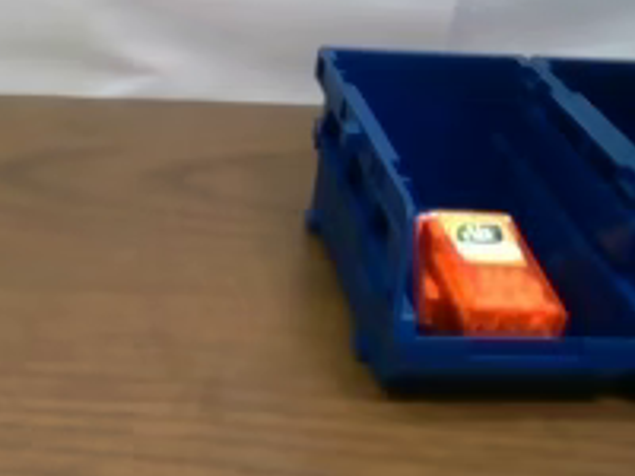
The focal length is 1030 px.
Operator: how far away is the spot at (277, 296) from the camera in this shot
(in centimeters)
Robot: 45 cm
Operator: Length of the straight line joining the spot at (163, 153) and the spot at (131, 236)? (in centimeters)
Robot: 9 cm
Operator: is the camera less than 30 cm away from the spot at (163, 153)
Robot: No
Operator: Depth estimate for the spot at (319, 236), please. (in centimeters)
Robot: 50 cm
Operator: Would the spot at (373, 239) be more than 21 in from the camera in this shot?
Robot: No
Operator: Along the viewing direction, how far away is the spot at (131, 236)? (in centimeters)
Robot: 47 cm
